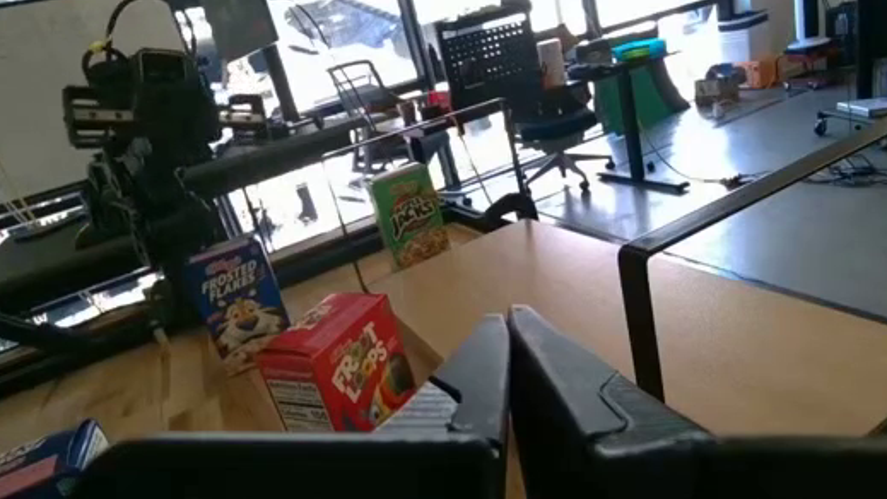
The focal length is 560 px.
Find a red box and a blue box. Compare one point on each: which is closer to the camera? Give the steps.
Red box: at (332, 363), depth ≈ 29.4 cm
Blue box: at (229, 274), depth ≈ 53.6 cm
Comparison: 29.4 < 53.6
Answer: red box
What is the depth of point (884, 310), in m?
1.692
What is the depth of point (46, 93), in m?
2.606
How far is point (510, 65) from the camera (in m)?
2.532
